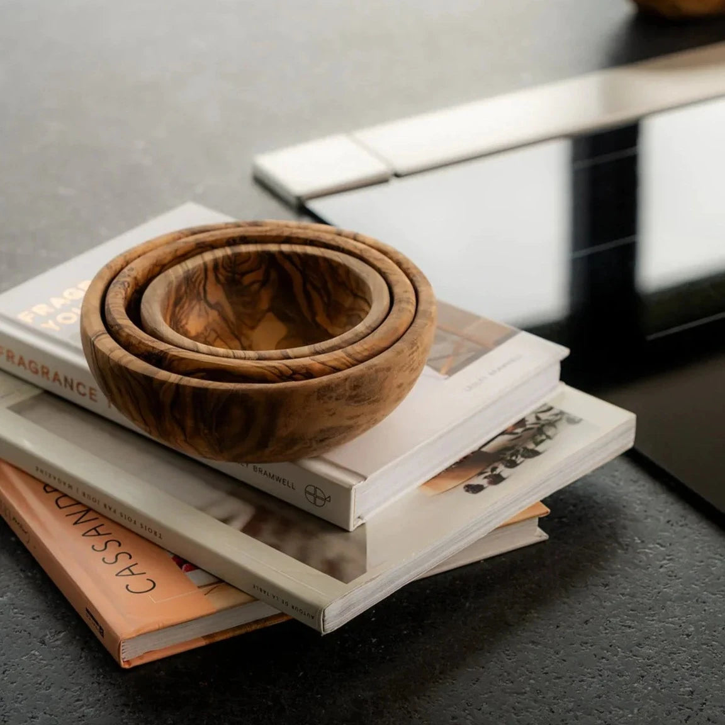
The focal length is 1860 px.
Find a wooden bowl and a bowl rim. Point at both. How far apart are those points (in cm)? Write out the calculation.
Wooden bowl: pixel (258, 404), depth ≈ 80.7 cm
Bowl rim: pixel (162, 376), depth ≈ 81.1 cm
Offset in the image plane ≈ 4.4 cm
Depth offset = 81.1 - 80.7 = 0.4 cm
Total distance = sqrt(offset in the image plane^2 + depth offset^2) = sqrt(4.4^2 + 0.4^2) = 4.4 cm
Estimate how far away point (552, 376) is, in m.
0.955
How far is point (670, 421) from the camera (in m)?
0.991
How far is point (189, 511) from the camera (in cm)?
88.2
